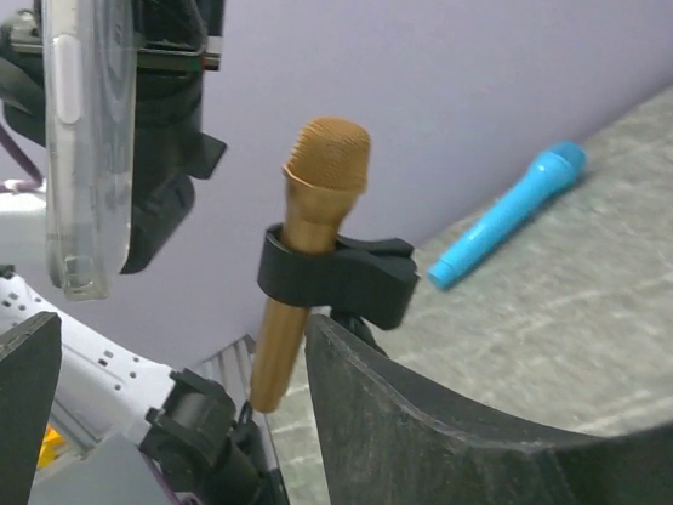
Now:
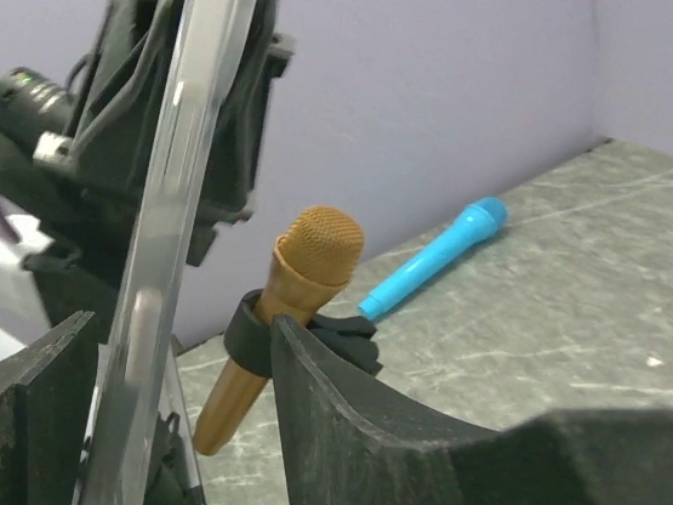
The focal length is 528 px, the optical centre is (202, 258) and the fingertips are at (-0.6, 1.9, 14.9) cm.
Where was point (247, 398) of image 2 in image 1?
[292, 337]
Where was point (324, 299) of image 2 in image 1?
[342, 207]
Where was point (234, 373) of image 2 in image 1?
[273, 308]
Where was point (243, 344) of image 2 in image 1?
[274, 274]
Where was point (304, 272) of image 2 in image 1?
[316, 181]
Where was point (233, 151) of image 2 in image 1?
out of view
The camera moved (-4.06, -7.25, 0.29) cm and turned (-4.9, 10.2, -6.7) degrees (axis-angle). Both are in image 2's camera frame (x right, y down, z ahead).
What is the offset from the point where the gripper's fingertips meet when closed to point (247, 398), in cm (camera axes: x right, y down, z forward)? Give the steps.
Same point in image 1: (292, 337)
Lens distortion: small
With the camera's turn undone = (292, 337) rotated by (4.9, -10.2, 6.7) degrees = (190, 295)
Parallax in y = 295 - 398 = -103 px
Pixels from centre = 295 - 258 = 37 px
Depth = (focal length * move down - pixels from centre * move ahead) / parallax = (528 * (-7.25) - 37 * 0.29) / (-103) = (-3828 - 10.73) / (-103) = -3838.73 / (-103) = 37.3 cm
Right of the camera = (x - centre x) * depth / focal length = (247 - 202) * 37.3 / 528 = 3.2 cm
Down from the camera = (y - centre y) * depth / focal length = (398 - 258) * 37.3 / 528 = 9.9 cm
From the fingertips = (right, down, depth) - fingertips = (3.2, 9.9, 37.3) - (-0.6, 1.9, 14.9) = (3.8, 8.0, 22.4) cm
Between the fingers? no
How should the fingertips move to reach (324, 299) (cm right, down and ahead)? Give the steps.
Same point in image 1: (342, 207)
Lens distortion: small
With the camera's turn undone = (342, 207) rotated by (4.9, -10.2, 6.7) degrees = (253, 174)
Parallax in y = 174 - 299 = -125 px
Pixels from centre = 174 - 258 = -84 px
Depth = (focal length * move down - pixels from centre * move ahead) / parallax = (528 * (-7.25) - (-84) * 0.29) / (-125) = (-3828 - (-24.36)) / (-125) = -3803.64 / (-125) = 30.4 cm
Right of the camera = (x - centre x) * depth / focal length = (324 - 202) * 30.4 / 528 = 7.0 cm
Down from the camera = (y - centre y) * depth / focal length = (299 - 258) * 30.4 / 528 = 2.4 cm
From the fingertips = (right, down, depth) - fingertips = (7.0, 2.4, 30.4) - (-0.6, 1.9, 14.9) = (7.6, 0.5, 15.5) cm
Between the fingers? no
